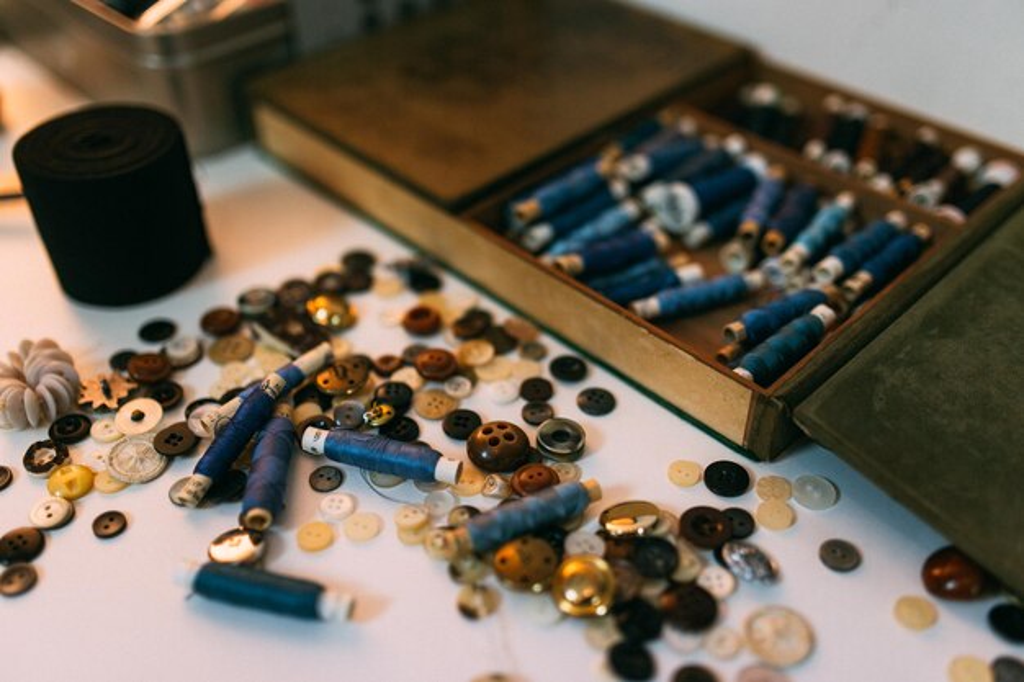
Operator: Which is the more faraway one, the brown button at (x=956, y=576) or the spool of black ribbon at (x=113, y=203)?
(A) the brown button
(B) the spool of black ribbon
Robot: B
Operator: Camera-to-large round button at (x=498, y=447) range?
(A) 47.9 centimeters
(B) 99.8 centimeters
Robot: A
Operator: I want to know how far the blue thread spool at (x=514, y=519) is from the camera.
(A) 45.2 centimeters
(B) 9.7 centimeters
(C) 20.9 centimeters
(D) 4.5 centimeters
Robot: A
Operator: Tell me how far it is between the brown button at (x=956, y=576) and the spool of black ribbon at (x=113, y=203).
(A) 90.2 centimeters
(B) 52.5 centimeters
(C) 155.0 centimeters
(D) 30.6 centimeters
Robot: D
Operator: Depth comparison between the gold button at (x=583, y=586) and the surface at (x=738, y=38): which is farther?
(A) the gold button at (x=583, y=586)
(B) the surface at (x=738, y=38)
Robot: B
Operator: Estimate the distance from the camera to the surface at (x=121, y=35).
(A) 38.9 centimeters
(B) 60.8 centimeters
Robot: B
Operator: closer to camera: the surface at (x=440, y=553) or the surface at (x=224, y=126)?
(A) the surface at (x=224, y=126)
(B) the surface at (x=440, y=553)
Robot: B
